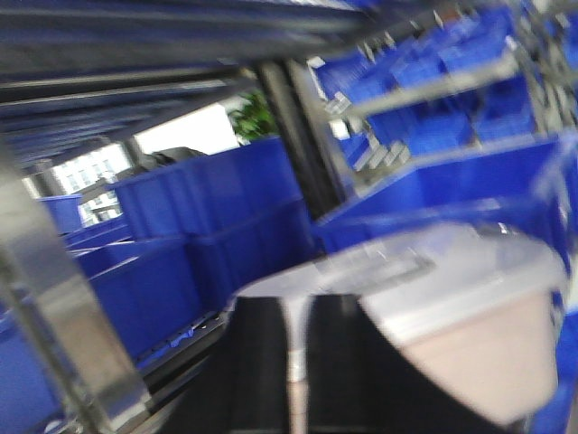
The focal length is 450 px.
(1) dist the surface at (304, 144) to the surface at (370, 225)?
A: 17 centimeters B: 33 centimeters
Solution: B
(2) Based on this photo, what's the distance between the surface at (499, 368) and the surface at (402, 297)?
A: 21 centimeters B: 11 centimeters
Solution: B
(3) Would you say the surface at (246, 306) is behind the surface at (304, 144), depth-wise, from the camera's view?
A: No B: Yes
Solution: A
